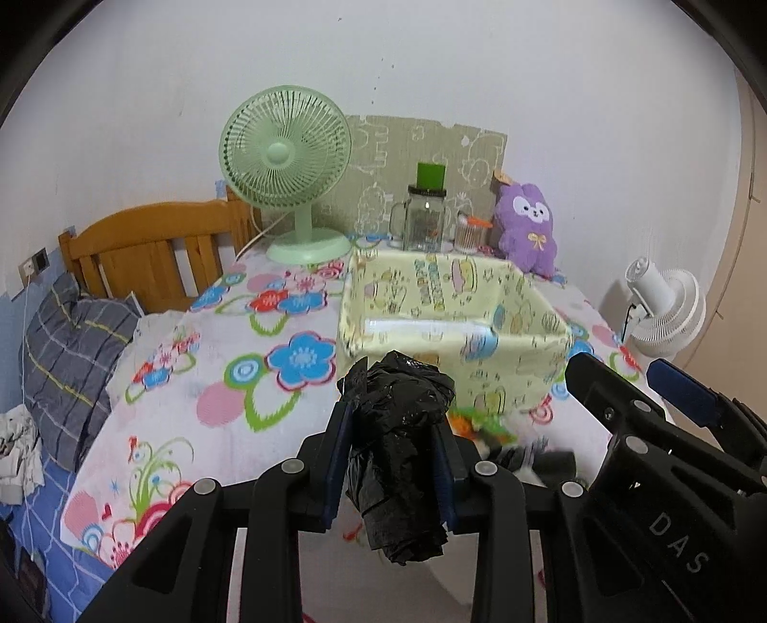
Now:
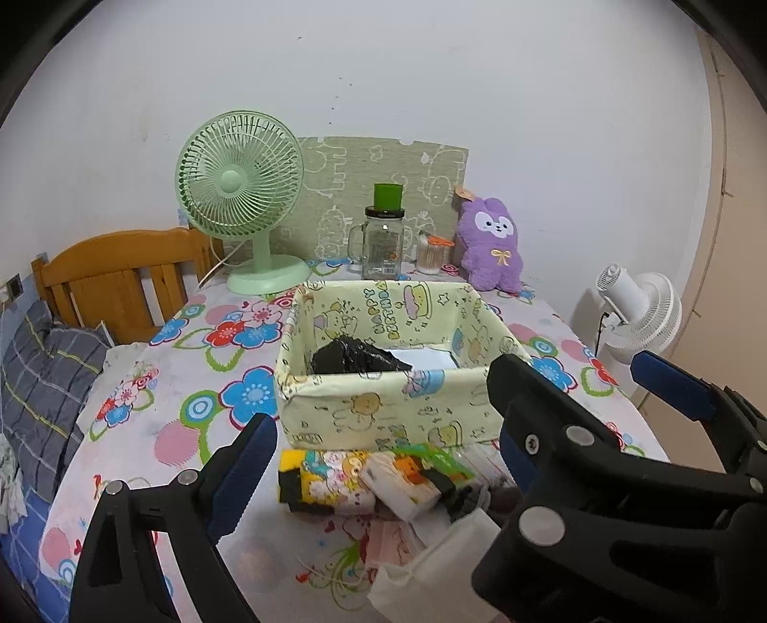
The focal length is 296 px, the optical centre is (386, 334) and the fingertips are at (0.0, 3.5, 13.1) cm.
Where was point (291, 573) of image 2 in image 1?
[338, 532]
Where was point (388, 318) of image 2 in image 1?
[435, 290]
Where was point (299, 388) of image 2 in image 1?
[365, 345]
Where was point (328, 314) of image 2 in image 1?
[378, 283]
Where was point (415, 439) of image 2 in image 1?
[463, 403]
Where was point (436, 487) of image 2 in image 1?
[486, 445]
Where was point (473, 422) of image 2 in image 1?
[516, 390]
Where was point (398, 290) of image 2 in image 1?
[446, 263]
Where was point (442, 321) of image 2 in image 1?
[485, 296]
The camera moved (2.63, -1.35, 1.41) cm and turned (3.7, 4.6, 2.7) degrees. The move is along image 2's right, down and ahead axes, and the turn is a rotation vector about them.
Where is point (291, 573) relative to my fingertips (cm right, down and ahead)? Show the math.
Match in image 1: (338, 532)
Lens distortion: too large to triangulate
Estimated depth ≈ 14.9 cm
Right of the camera ≈ -6.7 cm
Down from the camera ≈ 16.8 cm
Offset = (right, down, depth) - fingertips = (-6.7, 16.8, 14.9) - (0.0, 3.5, 13.1) = (-6.7, 13.3, 1.8) cm
Would the fingertips close on that exact spot? no
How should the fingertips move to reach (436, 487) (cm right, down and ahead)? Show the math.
Match in image 1: (486, 445)
Lens distortion: too large to triangulate
Estimated depth ≈ 17.6 cm
Right of the camera ≈ 3.4 cm
Down from the camera ≈ 10.1 cm
Offset = (right, down, depth) - fingertips = (3.4, 10.1, 17.6) - (0.0, 3.5, 13.1) = (3.4, 6.6, 4.5) cm
Would the fingertips close on that exact spot? no
